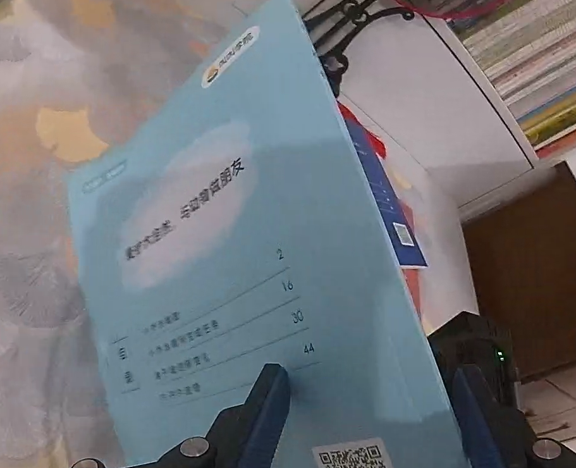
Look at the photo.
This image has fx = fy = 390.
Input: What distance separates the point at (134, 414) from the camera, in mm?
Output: I'd say 155 mm.
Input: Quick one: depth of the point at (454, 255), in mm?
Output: 582 mm from the camera.
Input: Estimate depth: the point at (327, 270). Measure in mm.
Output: The point at (327, 270) sits about 111 mm away.
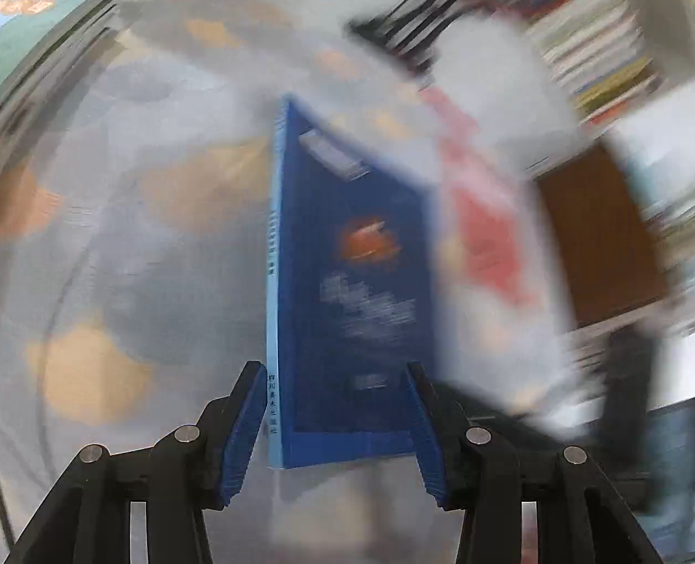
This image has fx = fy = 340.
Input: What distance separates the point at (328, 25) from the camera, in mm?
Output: I'd say 354 mm.
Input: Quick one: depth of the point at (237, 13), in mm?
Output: 242 mm from the camera.
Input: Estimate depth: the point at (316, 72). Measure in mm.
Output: The point at (316, 72) sits about 280 mm away.
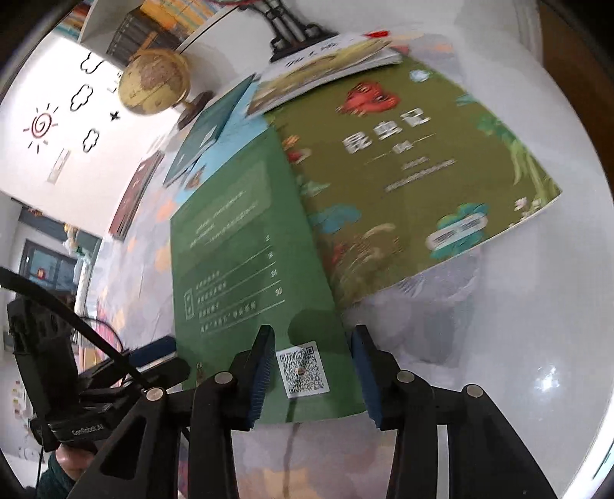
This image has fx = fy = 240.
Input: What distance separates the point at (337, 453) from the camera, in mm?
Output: I'd say 109 mm.
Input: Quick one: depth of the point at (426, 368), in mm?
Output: 103 mm from the camera.
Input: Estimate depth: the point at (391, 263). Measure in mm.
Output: The point at (391, 263) sits about 121 mm away.
